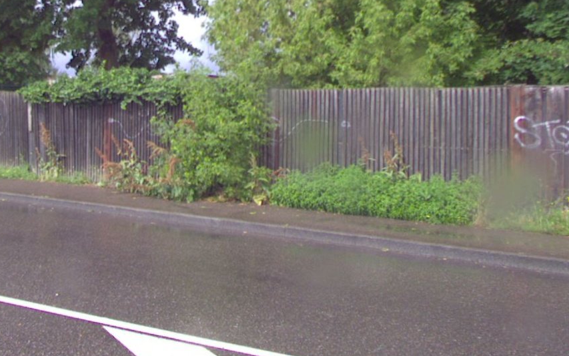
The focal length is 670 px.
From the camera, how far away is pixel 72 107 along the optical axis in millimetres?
14440

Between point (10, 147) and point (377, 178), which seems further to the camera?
point (10, 147)

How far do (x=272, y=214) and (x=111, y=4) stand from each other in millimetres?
16477

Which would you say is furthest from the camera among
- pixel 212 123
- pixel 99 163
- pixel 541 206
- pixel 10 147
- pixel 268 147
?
pixel 10 147

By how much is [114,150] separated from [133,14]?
14.8 meters

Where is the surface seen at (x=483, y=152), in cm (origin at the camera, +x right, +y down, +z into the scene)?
(298, -42, 1120)

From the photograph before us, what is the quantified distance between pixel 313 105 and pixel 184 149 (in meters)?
2.43

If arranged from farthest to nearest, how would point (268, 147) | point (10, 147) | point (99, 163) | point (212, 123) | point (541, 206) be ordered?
point (10, 147) > point (99, 163) > point (268, 147) > point (212, 123) > point (541, 206)

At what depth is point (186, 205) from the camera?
1161 centimetres

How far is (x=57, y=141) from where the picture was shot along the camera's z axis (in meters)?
14.7

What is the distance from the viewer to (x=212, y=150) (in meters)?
12.1

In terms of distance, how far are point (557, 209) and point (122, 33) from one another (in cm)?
2059

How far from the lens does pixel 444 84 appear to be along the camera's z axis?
41.2 feet

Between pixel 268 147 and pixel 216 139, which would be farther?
pixel 268 147

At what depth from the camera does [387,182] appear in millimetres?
11108

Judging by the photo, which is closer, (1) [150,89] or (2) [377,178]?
(2) [377,178]

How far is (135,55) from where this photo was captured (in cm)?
2915

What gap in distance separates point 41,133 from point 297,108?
6151 millimetres

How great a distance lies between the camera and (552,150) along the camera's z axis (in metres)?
10.8

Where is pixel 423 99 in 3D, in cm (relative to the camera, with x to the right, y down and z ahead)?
(220, -127, 1144)

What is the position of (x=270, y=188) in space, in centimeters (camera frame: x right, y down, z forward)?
(-28, 19, 1219)

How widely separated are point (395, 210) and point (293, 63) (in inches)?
166

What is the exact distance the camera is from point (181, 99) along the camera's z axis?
1321 centimetres
